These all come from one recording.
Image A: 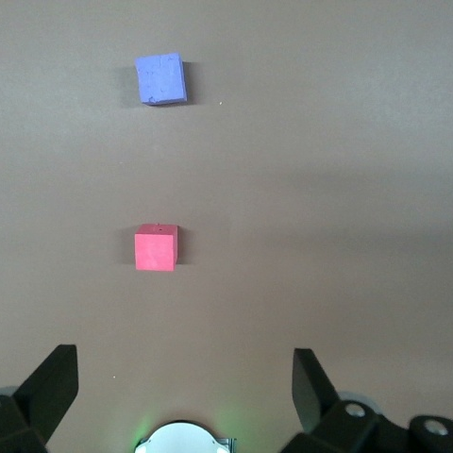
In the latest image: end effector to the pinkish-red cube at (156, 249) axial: 40.4 cm
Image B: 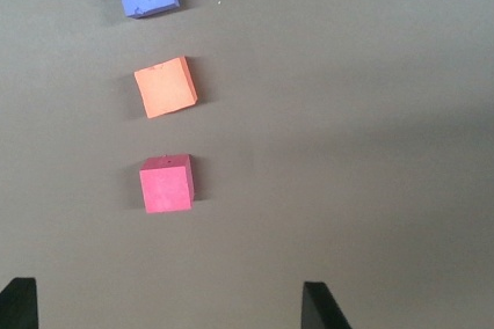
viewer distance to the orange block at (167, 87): 56.8 cm
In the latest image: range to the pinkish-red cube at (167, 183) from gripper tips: 41.5 cm
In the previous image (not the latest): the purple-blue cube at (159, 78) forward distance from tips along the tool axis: 36.0 cm
